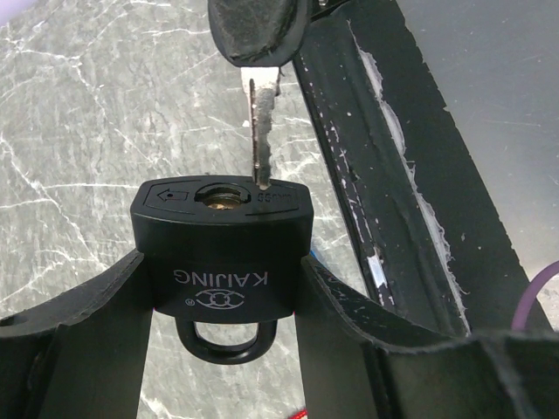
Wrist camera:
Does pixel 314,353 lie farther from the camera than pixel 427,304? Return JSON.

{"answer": false}

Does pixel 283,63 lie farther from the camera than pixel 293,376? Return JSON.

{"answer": false}

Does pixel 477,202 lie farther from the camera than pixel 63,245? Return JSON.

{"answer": false}

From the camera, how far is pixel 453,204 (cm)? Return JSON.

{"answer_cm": 35.5}

